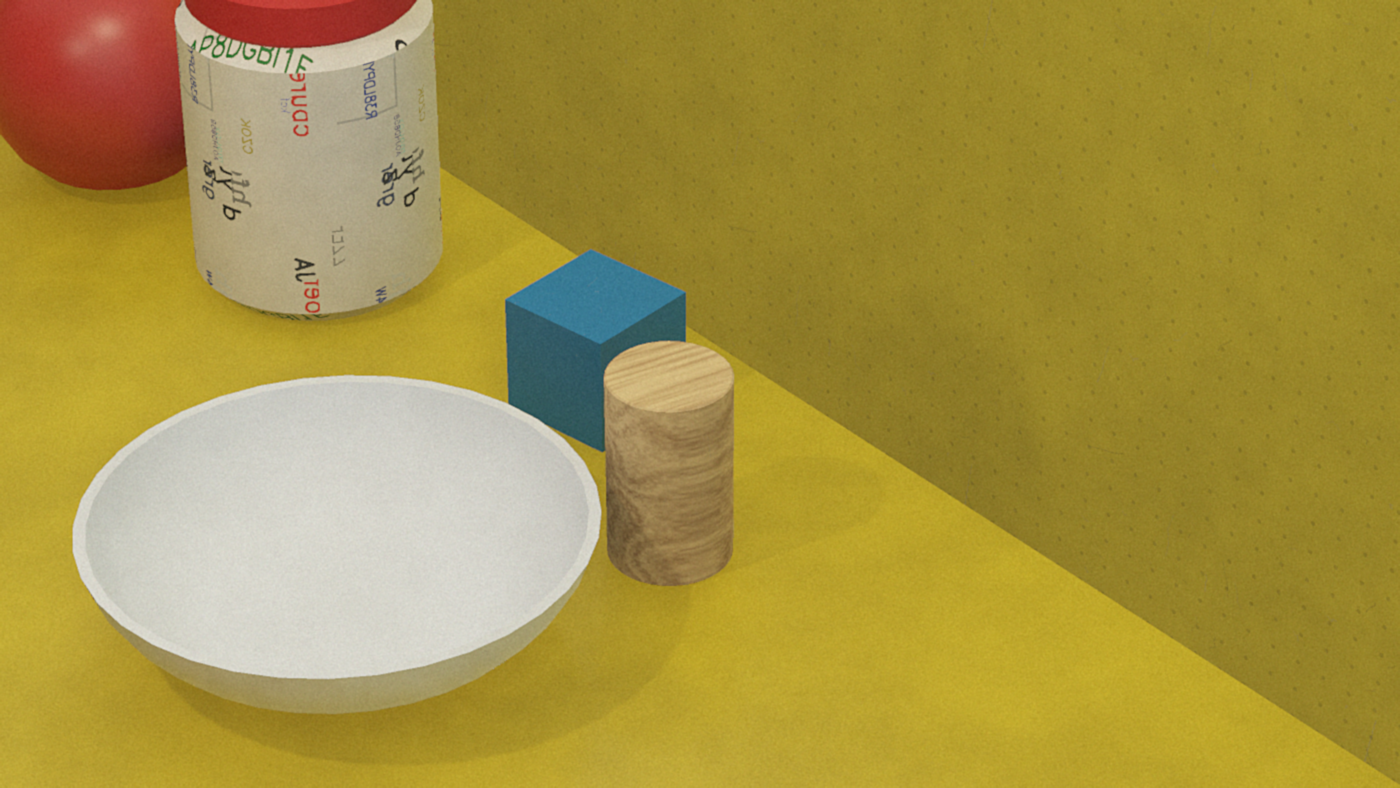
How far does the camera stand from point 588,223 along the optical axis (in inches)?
63.48

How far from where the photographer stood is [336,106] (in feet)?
3.353

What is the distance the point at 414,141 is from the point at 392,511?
0.406 ft

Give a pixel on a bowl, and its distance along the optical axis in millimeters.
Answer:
(337, 541), 968 millimeters

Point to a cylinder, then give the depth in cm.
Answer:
(669, 462), 93.7 cm

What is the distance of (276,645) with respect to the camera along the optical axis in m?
0.931

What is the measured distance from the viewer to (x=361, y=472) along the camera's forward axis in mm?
978

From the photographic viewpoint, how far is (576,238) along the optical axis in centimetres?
162.4

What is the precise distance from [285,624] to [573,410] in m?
0.113

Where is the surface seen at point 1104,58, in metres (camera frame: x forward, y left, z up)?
(1.312, -0.141, 0.117)

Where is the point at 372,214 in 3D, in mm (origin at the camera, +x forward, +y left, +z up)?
(1045, 91, 50)

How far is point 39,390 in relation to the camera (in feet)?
3.394

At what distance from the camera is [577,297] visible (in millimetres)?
1010

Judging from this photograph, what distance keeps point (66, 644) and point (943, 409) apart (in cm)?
58.2

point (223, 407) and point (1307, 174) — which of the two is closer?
point (223, 407)

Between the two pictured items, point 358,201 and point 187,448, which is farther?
point 358,201

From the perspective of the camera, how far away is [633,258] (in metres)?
1.594

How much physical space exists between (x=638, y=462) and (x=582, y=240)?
27.07 inches

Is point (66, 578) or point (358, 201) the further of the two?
point (358, 201)
